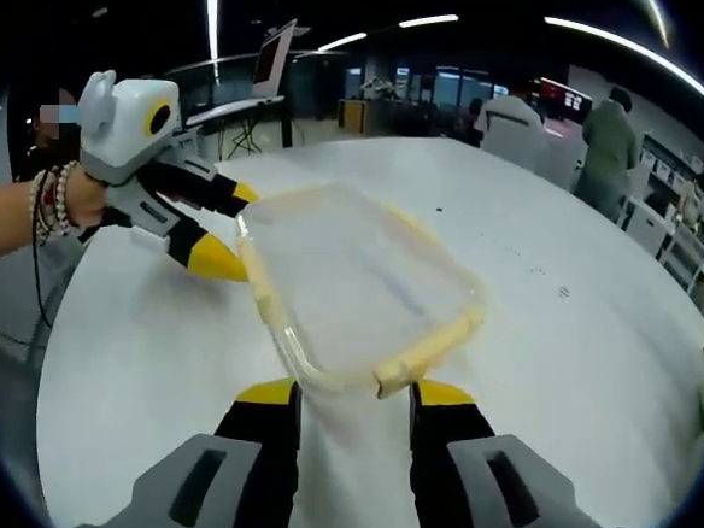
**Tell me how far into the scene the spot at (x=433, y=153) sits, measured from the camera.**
0.665 m

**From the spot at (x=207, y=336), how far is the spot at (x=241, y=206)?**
0.116 m

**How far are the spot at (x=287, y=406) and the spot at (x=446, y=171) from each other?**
0.565 m

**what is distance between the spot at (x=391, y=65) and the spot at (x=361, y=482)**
6.207 m

